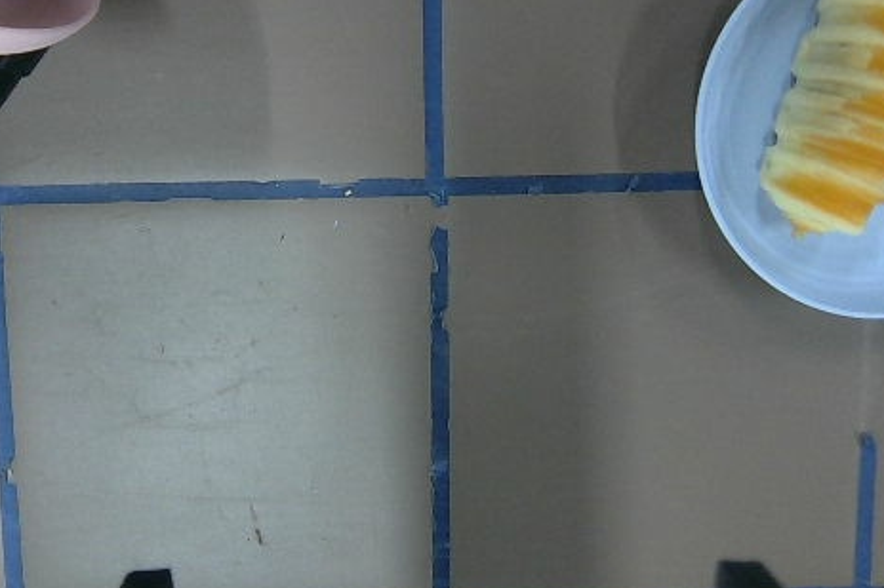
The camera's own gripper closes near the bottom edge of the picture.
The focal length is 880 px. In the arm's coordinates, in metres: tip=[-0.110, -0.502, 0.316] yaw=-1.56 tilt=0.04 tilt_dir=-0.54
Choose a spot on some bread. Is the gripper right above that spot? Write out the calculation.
Bread: pixel (860, 103)
Spot straight below the gripper: (384, 327)
Gap right in the image: about 0.230 m
Gap up in the image: about 0.111 m
Image right, in the arm's axes = (cos(yaw), sin(yaw)) = (cos(-1.56), sin(-1.56)) = (0.011, -1.000)
Image up, in the arm's axes = (-sin(yaw), cos(yaw)) = (1.000, 0.011)
Move = gap right * image right + gap up * image up = 0.230 * (0.011, -1.000) + 0.111 * (1.000, 0.011) = (0.114, -0.229) m
New position = tip + move = (-0.110, -0.502) + (0.114, -0.229) = (0.004, -0.731) m
Length of the move = sqrt(0.114^2 + (-0.229)^2) = 0.256 m
Lined up (within 0.02 m)? 0.256 >= 0.02, so no
